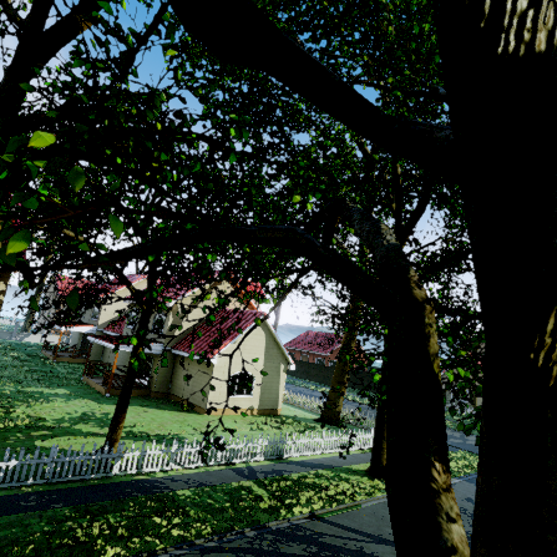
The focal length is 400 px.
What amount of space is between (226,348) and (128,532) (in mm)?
14495

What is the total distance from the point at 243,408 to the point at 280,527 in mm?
14135

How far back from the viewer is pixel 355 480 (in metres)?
17.0

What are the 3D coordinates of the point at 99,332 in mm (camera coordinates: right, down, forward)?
(-17310, 5096, 39717)

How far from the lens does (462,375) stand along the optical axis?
5663 mm

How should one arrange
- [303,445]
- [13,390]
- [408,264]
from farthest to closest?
1. [13,390]
2. [303,445]
3. [408,264]

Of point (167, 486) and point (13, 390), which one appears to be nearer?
point (167, 486)

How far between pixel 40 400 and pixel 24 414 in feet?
10.5

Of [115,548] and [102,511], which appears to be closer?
[115,548]

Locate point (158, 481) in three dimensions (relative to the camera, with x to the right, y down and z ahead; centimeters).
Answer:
(-399, 680, 1394)

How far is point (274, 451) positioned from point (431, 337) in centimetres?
1737

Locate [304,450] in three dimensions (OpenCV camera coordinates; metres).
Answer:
(1.29, 8.11, 19.29)

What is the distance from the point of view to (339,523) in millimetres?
12912

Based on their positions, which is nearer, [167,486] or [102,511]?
[102,511]

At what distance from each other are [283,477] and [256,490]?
1891 millimetres

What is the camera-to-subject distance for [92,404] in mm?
23177

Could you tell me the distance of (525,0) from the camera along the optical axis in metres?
0.90

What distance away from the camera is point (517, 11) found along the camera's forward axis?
0.91 m

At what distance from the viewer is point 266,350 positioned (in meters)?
27.3

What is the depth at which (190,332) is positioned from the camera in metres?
29.2

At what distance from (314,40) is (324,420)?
23.1 meters

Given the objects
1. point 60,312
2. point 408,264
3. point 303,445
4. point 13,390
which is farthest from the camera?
point 13,390

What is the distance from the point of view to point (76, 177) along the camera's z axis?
2.46m
